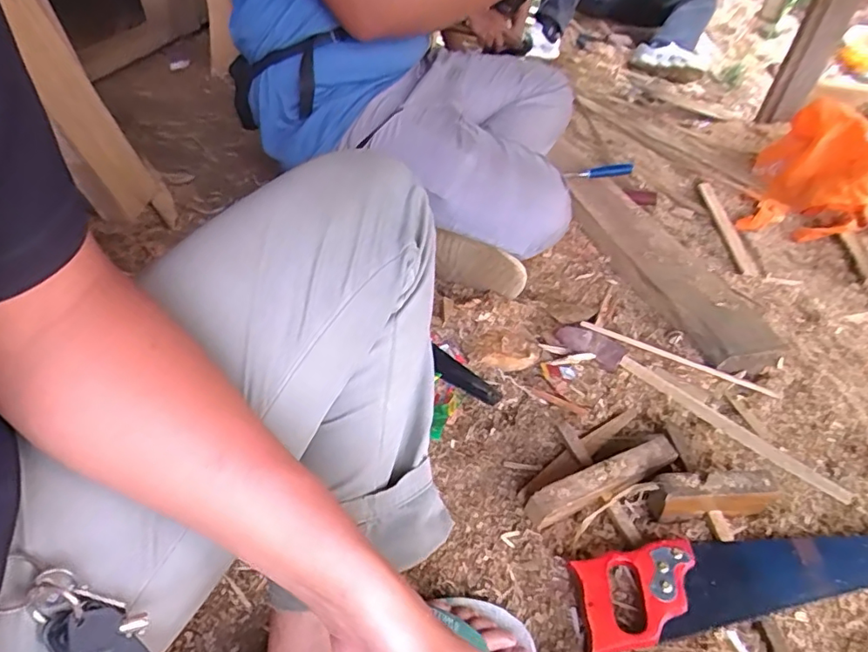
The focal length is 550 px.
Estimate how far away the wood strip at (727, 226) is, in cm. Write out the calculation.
Edges: (700, 182), (752, 277)
True span ≈ 23.6 cm
Span in pixels = √((752 − 700)² + (277 − 182)²) = 108 px
Distance = focal length × true span ÷ span in pixels = 550 × 23.6 ÷ 108 = 120.2 cm
